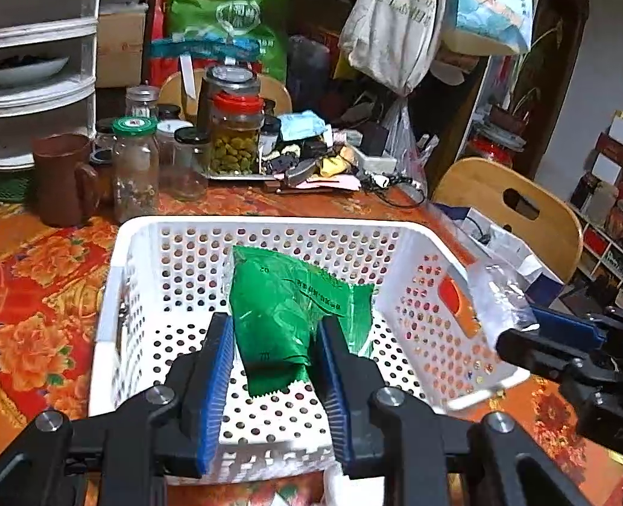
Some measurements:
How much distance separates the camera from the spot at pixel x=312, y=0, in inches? 46.6 in
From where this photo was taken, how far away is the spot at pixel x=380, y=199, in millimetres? 707 mm
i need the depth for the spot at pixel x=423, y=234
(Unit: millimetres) 379 mm
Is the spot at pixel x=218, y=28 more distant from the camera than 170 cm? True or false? false
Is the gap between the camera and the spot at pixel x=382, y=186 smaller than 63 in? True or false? true
